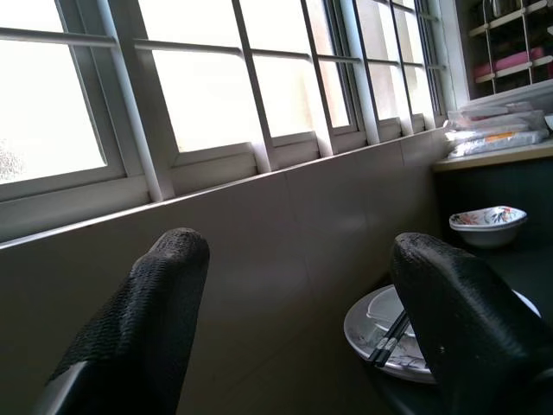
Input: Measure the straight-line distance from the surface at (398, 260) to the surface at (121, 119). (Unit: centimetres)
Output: Around 41.7 cm.
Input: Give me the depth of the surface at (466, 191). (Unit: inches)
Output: Around 34.7 in.
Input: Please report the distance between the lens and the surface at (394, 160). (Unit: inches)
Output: Around 30.7 in.
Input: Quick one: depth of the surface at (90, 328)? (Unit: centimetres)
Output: Around 6.2 cm.
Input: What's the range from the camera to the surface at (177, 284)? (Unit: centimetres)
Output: Around 7.6 cm.
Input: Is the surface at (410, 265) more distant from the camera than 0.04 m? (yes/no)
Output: Yes.
